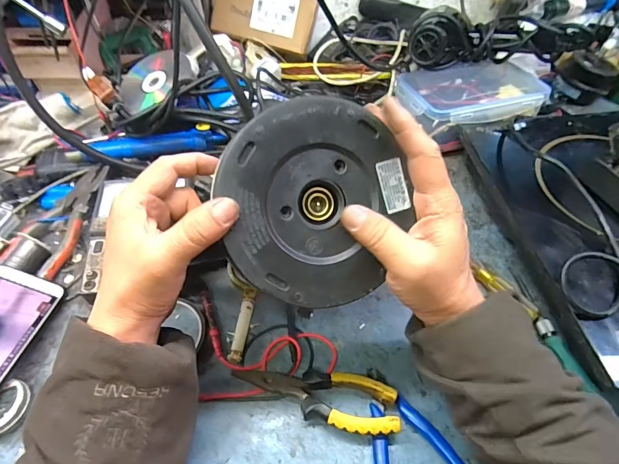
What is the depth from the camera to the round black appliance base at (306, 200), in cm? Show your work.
Edge pixels: (311, 95), (311, 308)
Physical span parallel to the image plane ≈ 15.7 cm
Span in the image = 308 - 95 = 213 px
Focal length ≈ 390 px
Depth = focal length · physical span / span in the image = 390 · 15.7 / 213 = 28.7 cm
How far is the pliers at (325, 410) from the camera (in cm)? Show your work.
Edge pixels: (232, 373), (395, 403)
Physical span parallel to the image plane ≈ 15.9 cm
Span in the image = √((395 - 232)² + (403 - 373)²) = 166 px
Depth = focal length · physical span / span in the image = 390 · 15.9 / 166 = 37.4 cm
